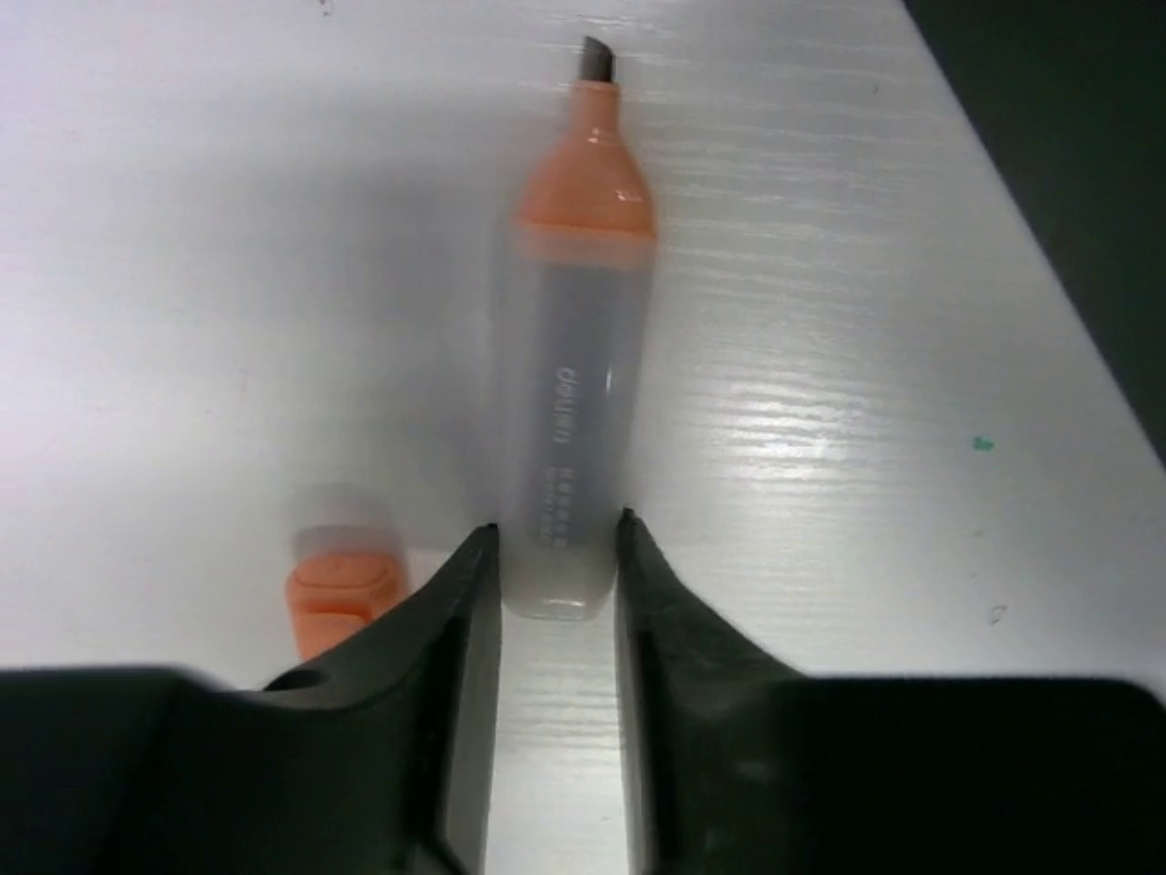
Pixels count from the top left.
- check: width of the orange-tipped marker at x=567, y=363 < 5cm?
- Yes.
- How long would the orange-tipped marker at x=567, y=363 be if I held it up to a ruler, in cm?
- 10.5cm.
